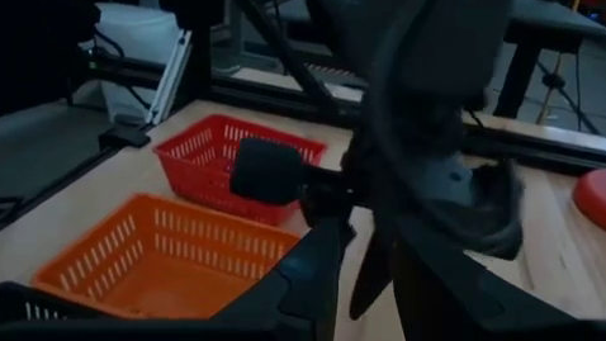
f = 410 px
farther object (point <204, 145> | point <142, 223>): point <204, 145>
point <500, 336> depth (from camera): 5.3 cm
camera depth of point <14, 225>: 39.2 cm
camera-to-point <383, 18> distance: 16.0 cm
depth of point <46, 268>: 27.8 cm
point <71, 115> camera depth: 227.5 cm
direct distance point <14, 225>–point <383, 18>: 39.2 cm
